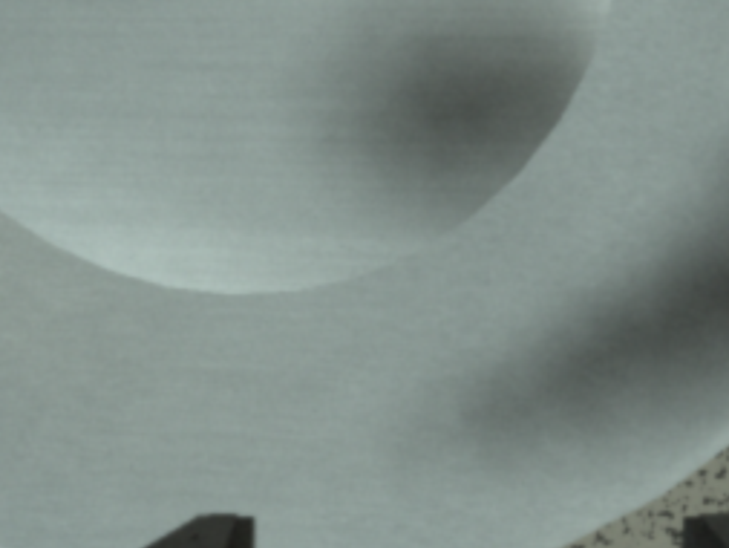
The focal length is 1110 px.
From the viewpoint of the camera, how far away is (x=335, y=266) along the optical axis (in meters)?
0.175

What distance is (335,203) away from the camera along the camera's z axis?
17.1cm

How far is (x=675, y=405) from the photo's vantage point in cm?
15.6

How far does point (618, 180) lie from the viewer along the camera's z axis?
158 mm

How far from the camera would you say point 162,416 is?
0.590ft

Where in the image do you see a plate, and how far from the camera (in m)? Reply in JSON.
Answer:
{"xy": [252, 79], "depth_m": 0.165}

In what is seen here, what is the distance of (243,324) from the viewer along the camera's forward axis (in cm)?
17.9

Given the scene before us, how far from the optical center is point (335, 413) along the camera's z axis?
17.6 centimetres

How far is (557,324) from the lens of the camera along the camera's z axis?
16.4 centimetres
